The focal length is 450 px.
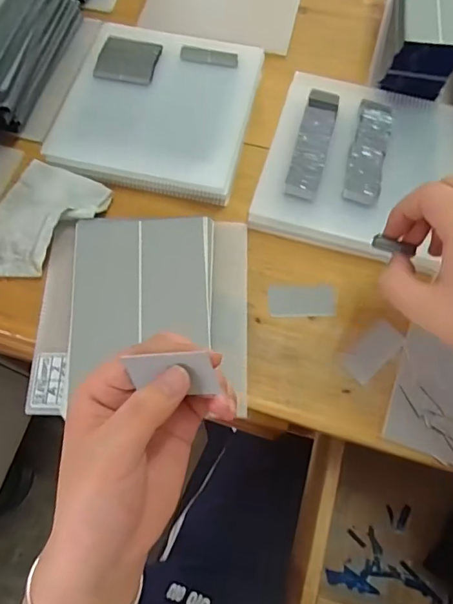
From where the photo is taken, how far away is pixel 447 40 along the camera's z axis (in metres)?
0.357

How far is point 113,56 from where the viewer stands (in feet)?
1.344

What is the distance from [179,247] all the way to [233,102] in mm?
147

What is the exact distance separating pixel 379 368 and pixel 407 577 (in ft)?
0.796

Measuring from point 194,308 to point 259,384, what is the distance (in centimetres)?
7.5

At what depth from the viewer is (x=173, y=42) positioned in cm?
41.7

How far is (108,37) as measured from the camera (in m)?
0.420

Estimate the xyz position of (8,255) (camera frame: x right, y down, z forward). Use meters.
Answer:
(-0.174, -0.037, 0.357)

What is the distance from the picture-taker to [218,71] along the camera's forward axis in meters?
0.405

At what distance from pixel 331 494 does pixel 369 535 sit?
103 mm

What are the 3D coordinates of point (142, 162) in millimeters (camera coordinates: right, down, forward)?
(-73, -120, 385)

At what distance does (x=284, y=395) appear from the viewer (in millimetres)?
324

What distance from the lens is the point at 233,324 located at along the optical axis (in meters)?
0.339

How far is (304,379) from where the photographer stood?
329mm

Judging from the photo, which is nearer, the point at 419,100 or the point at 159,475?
the point at 159,475

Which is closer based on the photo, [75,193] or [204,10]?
[75,193]

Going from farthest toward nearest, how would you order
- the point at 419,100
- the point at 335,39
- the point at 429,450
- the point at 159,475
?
the point at 335,39 → the point at 419,100 → the point at 429,450 → the point at 159,475

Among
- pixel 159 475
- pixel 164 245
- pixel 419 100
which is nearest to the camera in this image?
pixel 159 475

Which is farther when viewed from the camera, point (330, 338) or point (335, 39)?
point (335, 39)

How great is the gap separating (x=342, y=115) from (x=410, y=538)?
1.332ft

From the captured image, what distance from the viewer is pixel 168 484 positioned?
0.238 m

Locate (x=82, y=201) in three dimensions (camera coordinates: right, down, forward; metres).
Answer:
(-0.120, -0.084, 0.374)

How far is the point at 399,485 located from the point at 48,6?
1.880 ft
